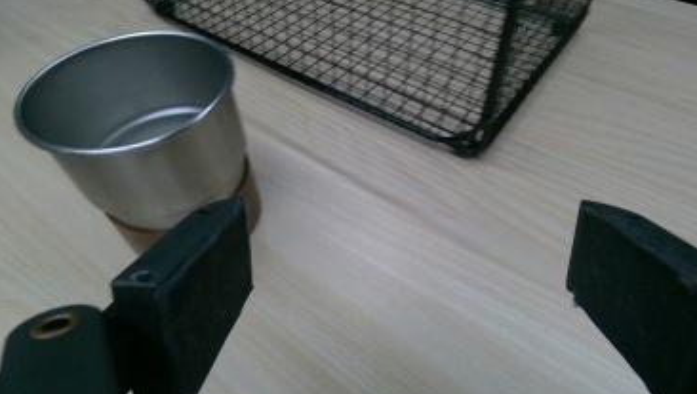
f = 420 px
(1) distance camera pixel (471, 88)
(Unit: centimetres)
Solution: about 28.9 cm
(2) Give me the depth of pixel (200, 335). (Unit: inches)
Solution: about 2.9 in
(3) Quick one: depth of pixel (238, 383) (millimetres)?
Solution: about 171 mm
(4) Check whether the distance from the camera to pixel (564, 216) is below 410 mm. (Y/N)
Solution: Y
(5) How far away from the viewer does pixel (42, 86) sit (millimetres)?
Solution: about 168 mm
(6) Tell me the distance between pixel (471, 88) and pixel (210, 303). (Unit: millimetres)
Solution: about 259 mm
